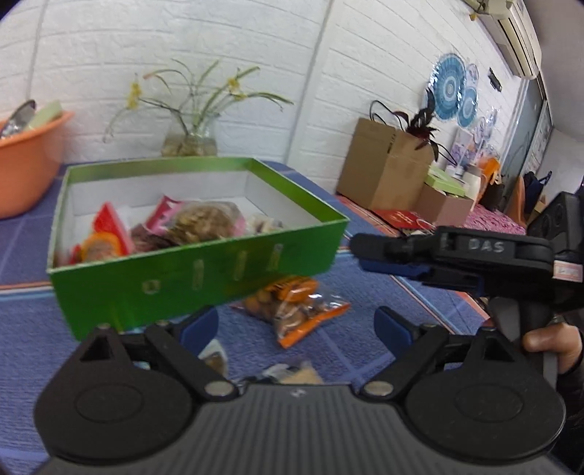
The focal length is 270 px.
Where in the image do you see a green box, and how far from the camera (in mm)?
(190,274), 186 mm

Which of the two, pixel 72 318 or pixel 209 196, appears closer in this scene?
pixel 72 318

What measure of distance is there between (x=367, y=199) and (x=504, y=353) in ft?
2.386

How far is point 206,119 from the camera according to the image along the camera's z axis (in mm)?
428

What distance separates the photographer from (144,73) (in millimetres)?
399

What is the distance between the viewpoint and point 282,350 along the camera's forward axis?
0.206 meters

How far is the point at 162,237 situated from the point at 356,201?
2.150 ft

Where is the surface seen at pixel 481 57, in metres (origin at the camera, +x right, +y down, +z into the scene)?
(0.891, -0.920, 0.880)

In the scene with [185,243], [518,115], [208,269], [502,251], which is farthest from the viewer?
[518,115]

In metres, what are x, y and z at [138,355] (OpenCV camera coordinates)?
(-0.059, 0.040, 0.080)

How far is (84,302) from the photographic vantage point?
13.6 centimetres

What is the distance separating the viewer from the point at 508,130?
144.1 centimetres

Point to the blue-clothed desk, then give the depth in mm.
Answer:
[365,350], 226 mm

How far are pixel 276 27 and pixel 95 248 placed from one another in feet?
1.976

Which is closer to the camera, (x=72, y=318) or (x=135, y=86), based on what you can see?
(x=72, y=318)

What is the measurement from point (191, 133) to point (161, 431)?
1.592 feet

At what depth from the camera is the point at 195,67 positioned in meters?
0.452

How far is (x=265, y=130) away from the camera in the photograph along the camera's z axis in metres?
0.632

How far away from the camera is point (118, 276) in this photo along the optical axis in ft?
0.480

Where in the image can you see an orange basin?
(26, 160)

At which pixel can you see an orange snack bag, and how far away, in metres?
(296, 310), 0.201 metres
